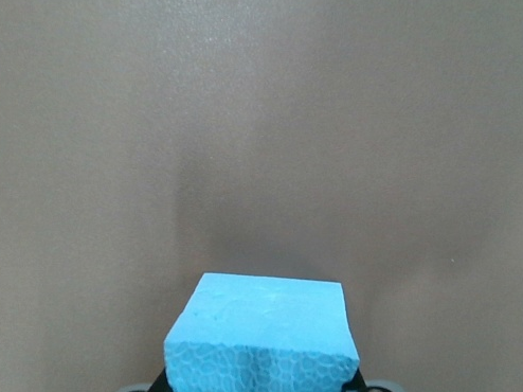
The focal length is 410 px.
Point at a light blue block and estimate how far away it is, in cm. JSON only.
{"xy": [262, 353], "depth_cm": 11.9}
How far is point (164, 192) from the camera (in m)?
0.171
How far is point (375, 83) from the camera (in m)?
0.164
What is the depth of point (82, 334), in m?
0.181
